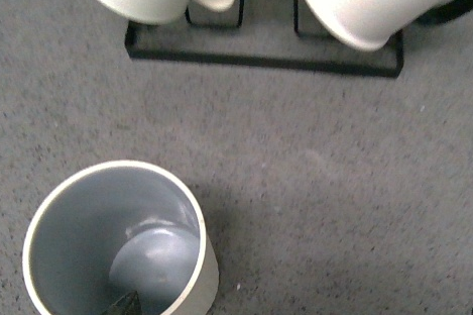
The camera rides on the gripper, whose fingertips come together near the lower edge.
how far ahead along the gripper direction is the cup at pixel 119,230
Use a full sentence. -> The along-axis distance from the fingertips to the cup at pixel 119,230 works out to 5.5in.
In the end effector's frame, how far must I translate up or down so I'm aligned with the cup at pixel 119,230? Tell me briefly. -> It's 2.8in down in the gripper's frame.
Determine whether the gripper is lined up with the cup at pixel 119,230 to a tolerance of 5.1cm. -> no
